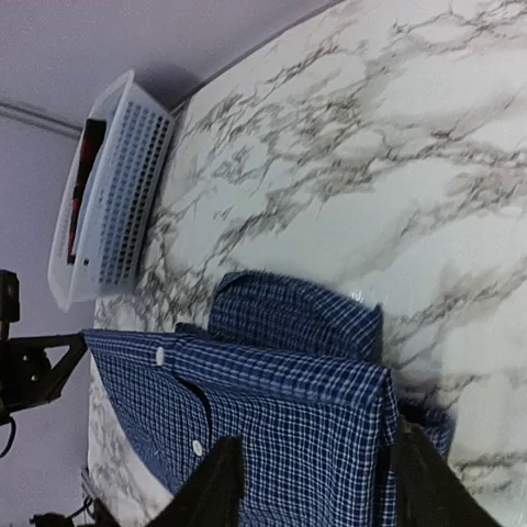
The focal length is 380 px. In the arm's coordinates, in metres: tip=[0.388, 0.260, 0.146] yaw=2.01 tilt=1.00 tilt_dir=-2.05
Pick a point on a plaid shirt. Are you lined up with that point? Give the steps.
Plaid shirt: at (293, 389)
Going straight down, the gripper lands at: (470, 400)
Gap right in the image ≈ -0.064 m
Gap up in the image ≈ 0.012 m
Image right, in the arm's axes = (cos(yaw), sin(yaw)) = (cos(2.01), sin(2.01)) = (-0.425, 0.905)
Image up, in the arm's axes = (-sin(yaw), cos(yaw)) = (-0.905, -0.425)
Move = gap right * image right + gap up * image up = -0.064 * (-0.425, 0.905) + 0.012 * (-0.905, -0.425) = (0.016, -0.063) m
New position = tip + move = (0.388, 0.260) + (0.016, -0.063) = (0.404, 0.197) m
Distance to move = sqrt(0.016^2 + (-0.063)^2) = 0.065 m
Lined up (within 0.02 m)? 0.065 >= 0.02, so no
